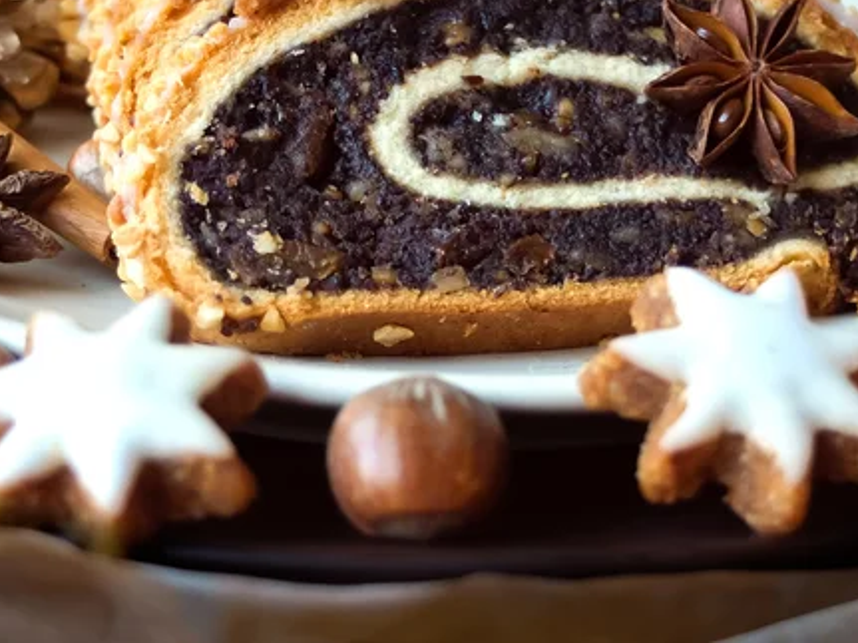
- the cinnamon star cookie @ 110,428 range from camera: 19.7 centimetres
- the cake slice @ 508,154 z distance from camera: 24.5 centimetres
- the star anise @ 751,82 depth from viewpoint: 24.3 centimetres
